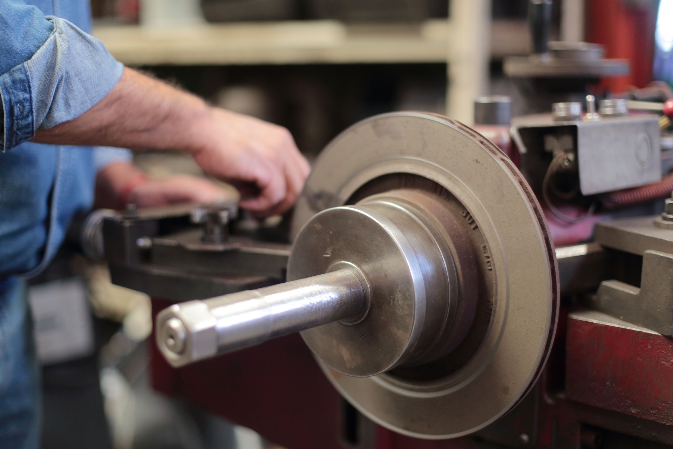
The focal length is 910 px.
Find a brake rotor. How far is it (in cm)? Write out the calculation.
Pixel: (491, 279)
Endpoints: (413, 112), (483, 424)
Span in pixels = sqrt((483 - 413)^2 + (424 - 112)^2) = 320 px
Physical span ≈ 28.8 cm
Depth = focal length * physical span / span in pixels = 910 * 28.8 / 320 = 81.9 cm
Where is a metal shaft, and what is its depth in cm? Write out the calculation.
Pixel: (256, 315)
Endpoints: (159, 341), (362, 289)
Span in pixels = sqrt((362 - 159)^2 + (341 - 289)^2) = 210 px
Physical span ≈ 15.7 cm
Depth = focal length * physical span / span in pixels = 910 * 15.7 / 210 = 68.0 cm
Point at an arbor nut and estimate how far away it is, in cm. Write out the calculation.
Pixel: (187, 333)
Endpoints: (169, 361), (206, 305)
Span in pixels = sqrt((206 - 169)^2 + (361 - 305)^2) = 67 px
Physical span ≈ 4.8 cm
Depth = focal length * physical span / span in pixels = 910 * 4.8 / 67 = 65.2 cm
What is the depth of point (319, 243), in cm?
80.4
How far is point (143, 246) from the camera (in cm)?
107.3
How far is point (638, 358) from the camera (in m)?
0.799
